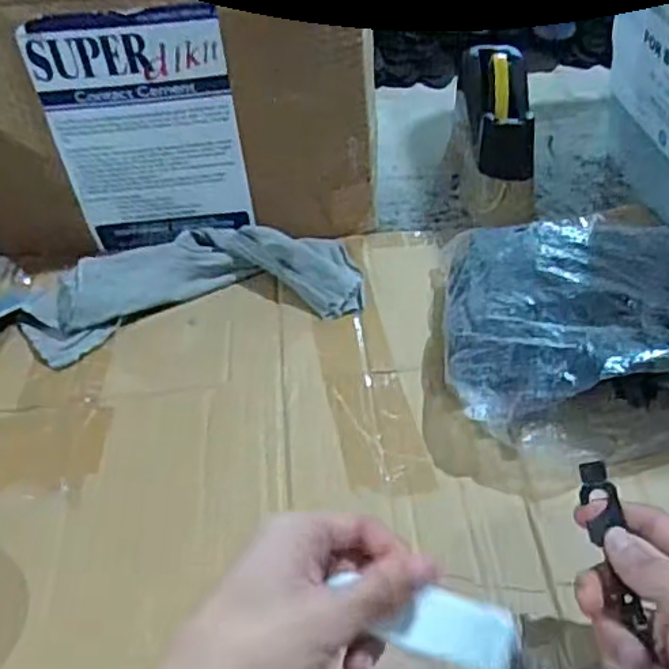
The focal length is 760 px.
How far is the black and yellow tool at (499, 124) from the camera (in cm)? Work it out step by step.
Opposite edges: (495, 44), (495, 225)
Physical size parallel to the image plane ~ 18.5 cm
Apparent size = 225 - 44 = 181 px
Distance from the camera = focal length * physical size / apparent size = 760 * 18.5 / 181 = 77.7 cm
